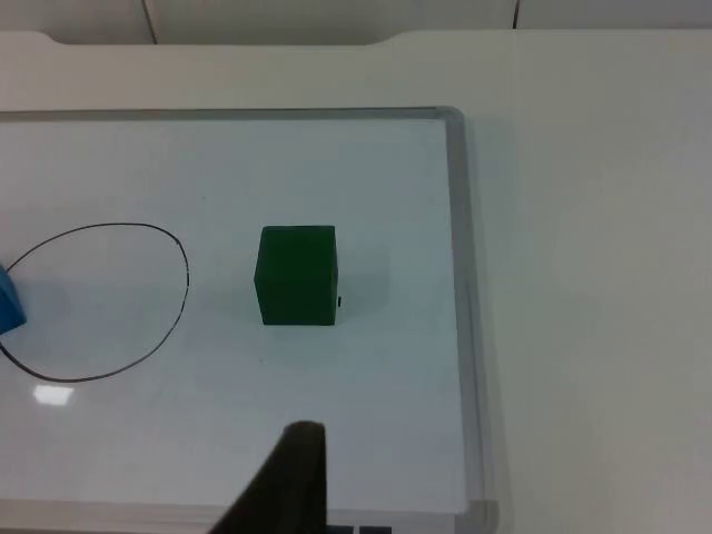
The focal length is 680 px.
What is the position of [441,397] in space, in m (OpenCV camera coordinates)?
(0.053, 0.069, 0.419)

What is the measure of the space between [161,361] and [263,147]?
225 millimetres

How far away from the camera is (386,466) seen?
39.2 cm

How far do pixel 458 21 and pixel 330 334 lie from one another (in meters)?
0.42

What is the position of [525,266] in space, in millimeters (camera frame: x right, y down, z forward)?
(123, -14, 489)

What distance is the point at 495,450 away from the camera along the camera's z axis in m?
0.40

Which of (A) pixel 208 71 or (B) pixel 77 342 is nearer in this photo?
(B) pixel 77 342

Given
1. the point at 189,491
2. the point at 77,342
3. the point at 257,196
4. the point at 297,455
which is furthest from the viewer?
the point at 257,196

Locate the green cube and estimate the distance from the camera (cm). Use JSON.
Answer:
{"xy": [295, 275], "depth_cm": 42.2}

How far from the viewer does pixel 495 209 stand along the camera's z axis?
0.53 m

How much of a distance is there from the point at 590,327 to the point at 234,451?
0.24 metres

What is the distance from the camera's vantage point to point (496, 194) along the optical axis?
53.9cm

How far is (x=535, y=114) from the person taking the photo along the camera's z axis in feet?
1.97

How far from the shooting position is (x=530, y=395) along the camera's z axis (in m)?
0.42

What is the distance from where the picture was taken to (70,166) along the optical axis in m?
0.59

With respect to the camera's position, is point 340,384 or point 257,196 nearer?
point 340,384

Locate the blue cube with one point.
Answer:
(9,304)

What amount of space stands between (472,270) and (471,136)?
0.16m

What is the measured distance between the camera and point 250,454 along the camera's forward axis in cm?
40.1
